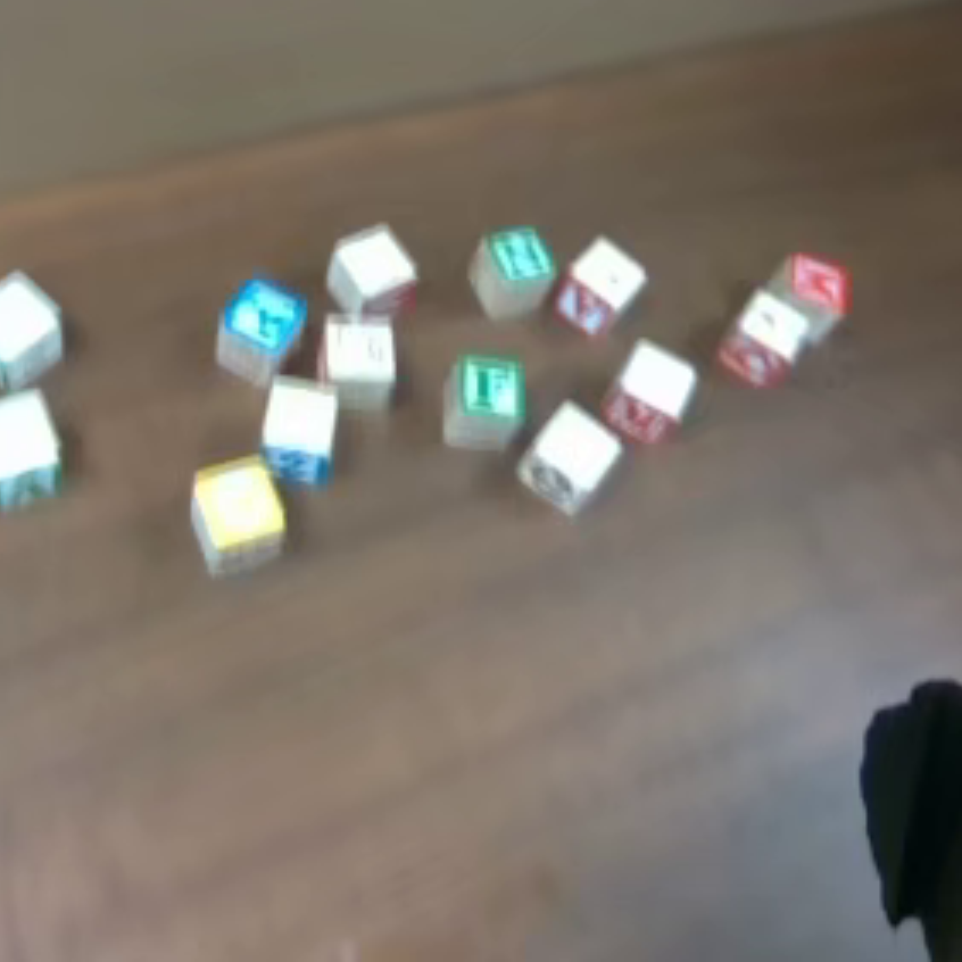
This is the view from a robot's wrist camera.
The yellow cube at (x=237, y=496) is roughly 3.4 cm across.
